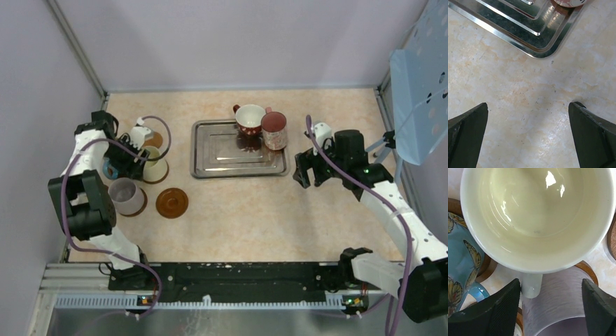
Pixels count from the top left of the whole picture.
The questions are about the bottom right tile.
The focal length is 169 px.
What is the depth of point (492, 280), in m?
0.233
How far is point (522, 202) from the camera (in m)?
0.175
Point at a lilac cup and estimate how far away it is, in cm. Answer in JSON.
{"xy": [554, 300], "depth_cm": 16.5}
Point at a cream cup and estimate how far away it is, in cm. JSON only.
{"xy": [539, 218], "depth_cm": 18.2}
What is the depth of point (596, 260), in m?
0.232
